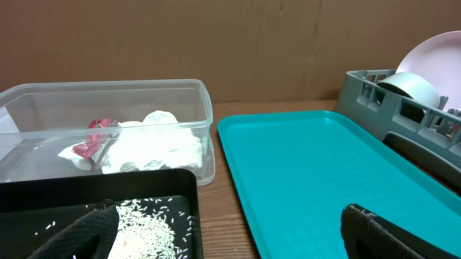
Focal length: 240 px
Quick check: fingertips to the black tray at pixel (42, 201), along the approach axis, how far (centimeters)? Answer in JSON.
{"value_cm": 15.1}

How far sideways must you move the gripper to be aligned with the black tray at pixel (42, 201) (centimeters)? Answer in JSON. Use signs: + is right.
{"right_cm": -23.8}

